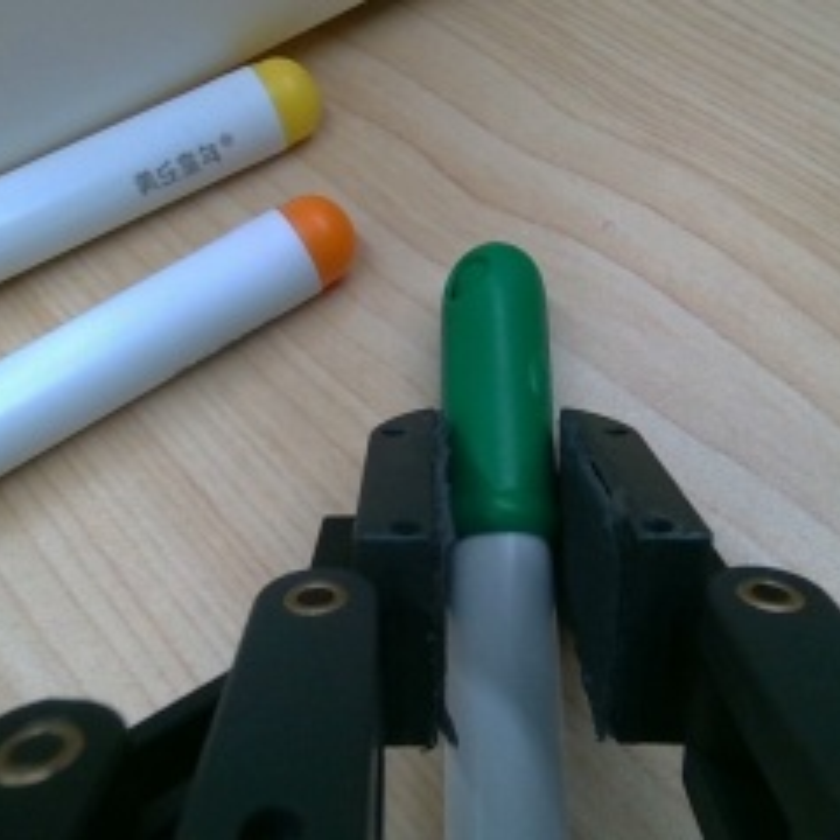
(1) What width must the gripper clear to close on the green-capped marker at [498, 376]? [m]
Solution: 0.014 meters
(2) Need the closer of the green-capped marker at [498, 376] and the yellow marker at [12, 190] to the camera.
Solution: That would be the green-capped marker.
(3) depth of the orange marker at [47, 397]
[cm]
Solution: It's about 10.7 centimeters away.
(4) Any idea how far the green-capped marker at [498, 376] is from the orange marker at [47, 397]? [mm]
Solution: I'd say 64 millimeters.
